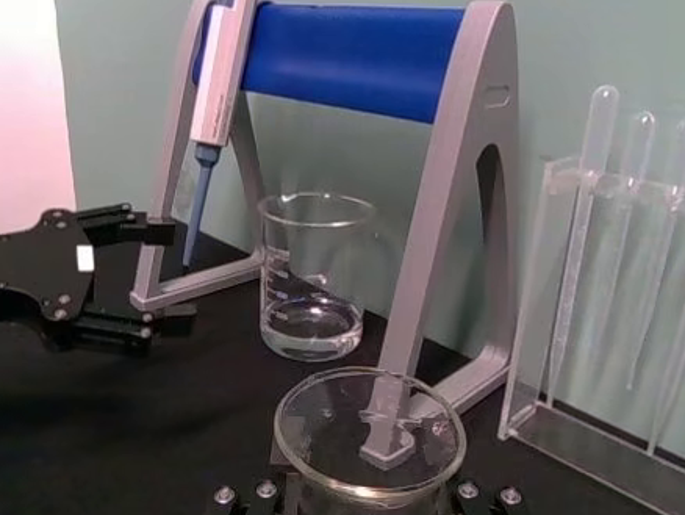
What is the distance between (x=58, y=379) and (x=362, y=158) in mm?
307

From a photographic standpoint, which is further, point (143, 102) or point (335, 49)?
point (143, 102)

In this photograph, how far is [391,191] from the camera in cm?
54.1

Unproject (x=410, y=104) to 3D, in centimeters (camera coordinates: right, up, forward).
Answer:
(4.1, 9.3, 37.1)

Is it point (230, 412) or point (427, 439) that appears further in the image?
point (230, 412)

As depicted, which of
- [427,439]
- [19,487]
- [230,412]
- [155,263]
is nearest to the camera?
[427,439]

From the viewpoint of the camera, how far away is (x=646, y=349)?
1.342ft

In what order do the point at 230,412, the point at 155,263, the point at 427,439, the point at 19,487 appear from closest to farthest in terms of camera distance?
the point at 427,439
the point at 19,487
the point at 230,412
the point at 155,263

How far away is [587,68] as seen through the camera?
1.294 feet

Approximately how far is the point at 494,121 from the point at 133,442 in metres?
0.297

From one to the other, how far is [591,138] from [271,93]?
0.228 meters

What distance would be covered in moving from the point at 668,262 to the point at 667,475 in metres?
0.132

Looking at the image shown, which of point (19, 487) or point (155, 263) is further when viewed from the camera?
point (155, 263)

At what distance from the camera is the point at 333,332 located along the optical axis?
19.59 inches

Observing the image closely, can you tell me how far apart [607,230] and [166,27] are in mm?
569

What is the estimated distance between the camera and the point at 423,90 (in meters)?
0.365

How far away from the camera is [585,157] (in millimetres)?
354

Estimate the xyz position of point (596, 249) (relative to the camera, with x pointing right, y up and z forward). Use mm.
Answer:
(168, 5, 409)

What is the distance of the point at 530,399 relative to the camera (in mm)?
431

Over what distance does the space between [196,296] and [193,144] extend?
0.482 feet

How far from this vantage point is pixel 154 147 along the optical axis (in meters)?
0.819

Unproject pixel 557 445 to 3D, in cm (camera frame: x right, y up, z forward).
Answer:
(14.0, -12.3, 40.5)

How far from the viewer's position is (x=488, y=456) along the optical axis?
396 mm
